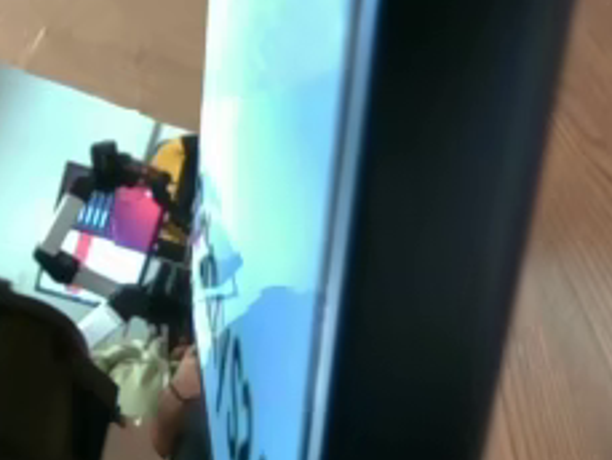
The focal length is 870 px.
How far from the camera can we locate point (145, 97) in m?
0.83

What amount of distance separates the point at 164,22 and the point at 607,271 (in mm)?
450

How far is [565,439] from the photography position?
1.907ft

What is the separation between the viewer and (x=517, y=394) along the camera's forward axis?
2.175ft

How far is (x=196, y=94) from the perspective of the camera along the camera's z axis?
0.83 m

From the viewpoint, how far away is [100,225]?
2.53 meters

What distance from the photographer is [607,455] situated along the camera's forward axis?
0.53m

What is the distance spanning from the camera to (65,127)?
12.435 feet

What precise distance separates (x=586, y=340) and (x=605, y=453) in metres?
0.09

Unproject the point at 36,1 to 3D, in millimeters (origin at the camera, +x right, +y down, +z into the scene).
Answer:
(-246, -207, 795)

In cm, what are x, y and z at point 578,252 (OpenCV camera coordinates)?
(20.0, 1.7, 64.5)

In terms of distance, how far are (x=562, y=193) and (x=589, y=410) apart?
0.20 meters

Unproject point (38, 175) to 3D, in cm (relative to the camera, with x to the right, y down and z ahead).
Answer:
(-120.0, -24.3, 388.1)

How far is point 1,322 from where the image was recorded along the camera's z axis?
32.3cm

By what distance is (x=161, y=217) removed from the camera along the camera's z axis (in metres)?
2.57
